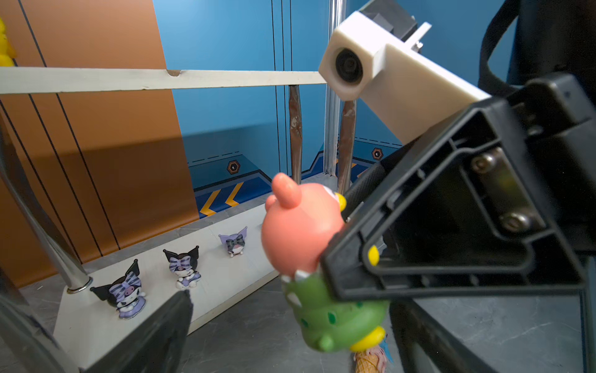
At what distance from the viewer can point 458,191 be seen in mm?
81

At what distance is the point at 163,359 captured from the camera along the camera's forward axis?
7.8 centimetres

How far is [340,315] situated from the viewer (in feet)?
0.23

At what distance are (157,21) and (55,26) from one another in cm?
17.2

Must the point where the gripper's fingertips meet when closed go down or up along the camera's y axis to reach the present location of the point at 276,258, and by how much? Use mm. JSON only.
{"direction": "up", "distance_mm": 24}

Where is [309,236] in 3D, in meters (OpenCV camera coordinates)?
(0.007, 0.018, 0.075)

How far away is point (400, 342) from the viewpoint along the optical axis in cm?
8.7

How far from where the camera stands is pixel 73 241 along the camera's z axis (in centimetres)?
47.8

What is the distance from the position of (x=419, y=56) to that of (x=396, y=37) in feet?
0.05

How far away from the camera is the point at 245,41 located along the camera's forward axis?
0.60 m

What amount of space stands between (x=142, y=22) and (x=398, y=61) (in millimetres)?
574

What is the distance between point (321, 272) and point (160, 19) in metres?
0.62

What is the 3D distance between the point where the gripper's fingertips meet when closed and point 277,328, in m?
0.29

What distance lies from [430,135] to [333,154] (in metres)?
0.88

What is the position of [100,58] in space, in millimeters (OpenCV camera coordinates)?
(-388, -237, 426)

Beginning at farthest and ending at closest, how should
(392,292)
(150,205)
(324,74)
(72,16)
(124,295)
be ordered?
(150,205), (72,16), (124,295), (324,74), (392,292)

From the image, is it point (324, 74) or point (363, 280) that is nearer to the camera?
point (363, 280)

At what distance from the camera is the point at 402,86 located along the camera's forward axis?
0.364ft

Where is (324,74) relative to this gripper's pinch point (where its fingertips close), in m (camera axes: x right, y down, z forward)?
(0.023, -0.117, 0.042)

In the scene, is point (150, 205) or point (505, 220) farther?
point (150, 205)

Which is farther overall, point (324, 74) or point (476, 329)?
point (476, 329)

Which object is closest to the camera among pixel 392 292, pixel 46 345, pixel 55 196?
pixel 392 292

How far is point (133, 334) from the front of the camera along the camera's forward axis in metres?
0.07

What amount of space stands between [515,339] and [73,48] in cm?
88.7

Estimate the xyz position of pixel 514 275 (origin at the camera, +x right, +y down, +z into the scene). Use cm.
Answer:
(7.3, 2.8, 6.8)

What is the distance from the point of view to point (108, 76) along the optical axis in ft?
0.55

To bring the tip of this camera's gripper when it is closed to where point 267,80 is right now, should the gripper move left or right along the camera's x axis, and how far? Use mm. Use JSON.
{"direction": "left", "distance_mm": 28}
